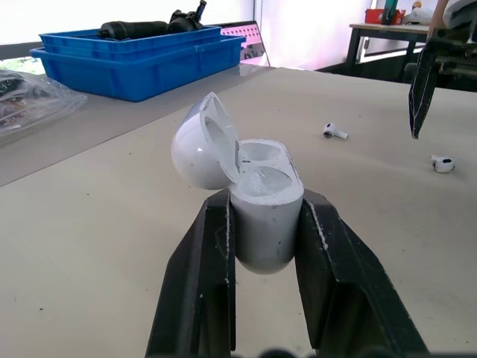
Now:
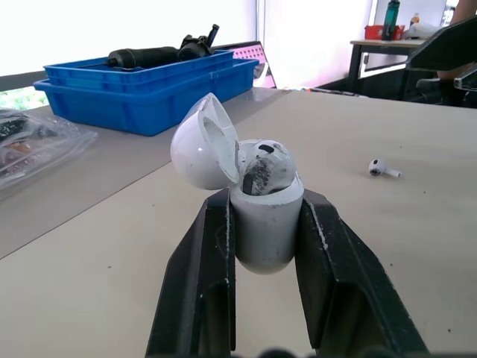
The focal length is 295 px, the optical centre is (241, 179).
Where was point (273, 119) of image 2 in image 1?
[252, 91]
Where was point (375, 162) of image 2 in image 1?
[328, 125]
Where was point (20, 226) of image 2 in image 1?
[16, 164]
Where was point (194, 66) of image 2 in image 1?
[180, 39]
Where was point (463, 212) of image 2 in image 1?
[390, 165]
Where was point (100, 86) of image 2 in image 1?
[91, 54]
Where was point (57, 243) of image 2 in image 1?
[46, 176]
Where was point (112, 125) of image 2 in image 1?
[102, 91]
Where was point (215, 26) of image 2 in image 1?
[202, 2]
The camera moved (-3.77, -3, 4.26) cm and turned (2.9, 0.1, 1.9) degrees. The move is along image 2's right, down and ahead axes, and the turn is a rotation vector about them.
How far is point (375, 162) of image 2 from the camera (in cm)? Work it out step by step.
In image 1: (328, 125)
Lens distortion: small
Corrected for the turn = (328, 125) rotated by (-2.9, -0.1, -1.9) degrees = (325, 138)
Disparity in x = 325 − 375 = -50 px
Pixels from centre = 325 − 241 = 84 px
Depth = (focal length × move right − pixels from centre × move ahead) ÷ disparity = (295 × (-3.77) − 84 × 4.26) ÷ (-50) = (-1112.15 − 357.84) ÷ (-50) = -1469.99 ÷ (-50) = 29.4 cm
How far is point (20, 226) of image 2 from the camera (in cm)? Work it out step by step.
In image 1: (16, 164)
Lens distortion: too large to triangulate
Estimated depth ≈ 22.7 cm
